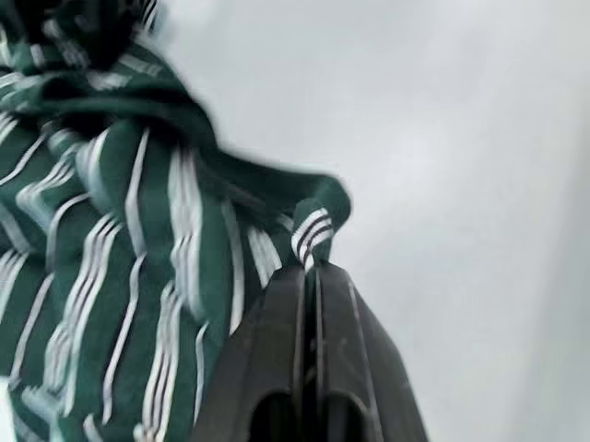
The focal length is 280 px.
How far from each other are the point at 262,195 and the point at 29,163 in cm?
12.7

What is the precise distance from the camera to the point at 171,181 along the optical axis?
5.00 inches

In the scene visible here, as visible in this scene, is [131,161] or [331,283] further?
[131,161]

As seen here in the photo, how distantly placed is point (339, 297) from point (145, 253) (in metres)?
0.09

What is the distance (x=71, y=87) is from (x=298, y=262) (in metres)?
0.16

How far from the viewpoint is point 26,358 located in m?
0.12

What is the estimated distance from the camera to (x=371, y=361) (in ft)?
0.19

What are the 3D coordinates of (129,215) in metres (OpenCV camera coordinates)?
(-0.075, -0.010, 0.123)

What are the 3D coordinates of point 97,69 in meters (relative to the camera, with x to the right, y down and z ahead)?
(-0.111, -0.093, 0.153)

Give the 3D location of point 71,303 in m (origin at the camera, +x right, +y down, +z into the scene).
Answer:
(-0.095, 0.027, 0.116)

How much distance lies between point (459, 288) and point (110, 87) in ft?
0.69

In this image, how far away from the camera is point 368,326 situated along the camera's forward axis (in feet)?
0.21

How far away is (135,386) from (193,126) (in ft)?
0.38

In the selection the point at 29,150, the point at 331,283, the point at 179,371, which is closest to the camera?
the point at 331,283

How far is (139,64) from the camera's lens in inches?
6.03

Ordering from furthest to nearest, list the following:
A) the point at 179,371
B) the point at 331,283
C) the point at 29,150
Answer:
the point at 29,150 > the point at 179,371 > the point at 331,283

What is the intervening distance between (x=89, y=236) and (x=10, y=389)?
0.232 feet

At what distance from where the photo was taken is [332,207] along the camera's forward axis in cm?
9.7

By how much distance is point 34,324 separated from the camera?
0.12 m

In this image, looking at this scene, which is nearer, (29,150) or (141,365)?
(141,365)

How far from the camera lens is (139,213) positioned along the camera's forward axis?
0.12 meters

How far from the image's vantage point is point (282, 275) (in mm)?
75
